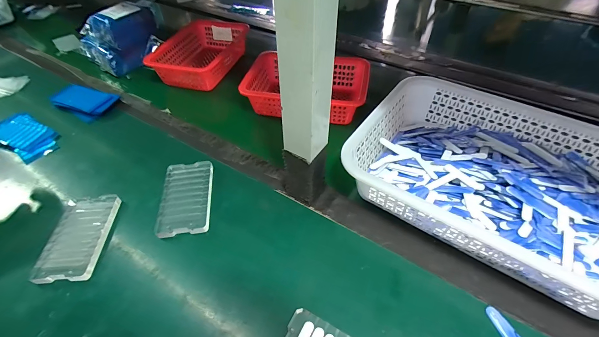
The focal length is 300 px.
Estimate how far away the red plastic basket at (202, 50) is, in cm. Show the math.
Edge pixels: (166, 84), (244, 23)
Real size ≈ 23.0 cm
Size in the image = sqrt((244 - 166)^2 + (84 - 23)^2) = 99 px
Depth = focal length * real size / size in the image = 300 * 23.0 / 99 = 69.7 cm
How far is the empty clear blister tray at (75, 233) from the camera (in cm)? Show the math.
Edge pixels: (30, 281), (118, 196)
Real size ≈ 16.0 cm
Size in the image = sqrt((118 - 30)^2 + (281 - 196)^2) = 122 px
Depth = focal length * real size / size in the image = 300 * 16.0 / 122 = 39.3 cm
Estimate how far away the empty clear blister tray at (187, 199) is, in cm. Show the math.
Edge pixels: (184, 164), (184, 233)
Real size ≈ 10.1 cm
Size in the image = 233 - 164 = 69 px
Depth = focal length * real size / size in the image = 300 * 10.1 / 69 = 43.9 cm
